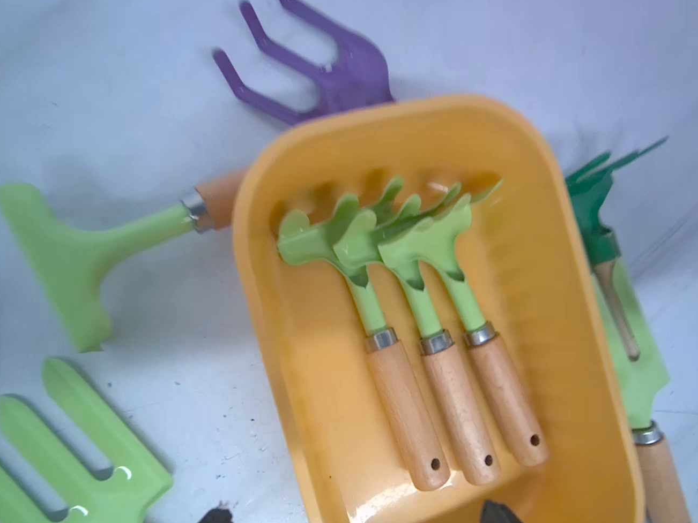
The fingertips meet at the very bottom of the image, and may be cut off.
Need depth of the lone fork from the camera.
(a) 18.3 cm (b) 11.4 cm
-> (a) 18.3 cm
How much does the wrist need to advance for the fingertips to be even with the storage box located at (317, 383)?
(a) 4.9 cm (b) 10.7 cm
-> (b) 10.7 cm
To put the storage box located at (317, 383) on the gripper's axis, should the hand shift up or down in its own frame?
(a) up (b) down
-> (b) down
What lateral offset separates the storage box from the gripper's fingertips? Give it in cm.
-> left 1.5 cm
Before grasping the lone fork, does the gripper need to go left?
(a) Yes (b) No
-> (a) Yes
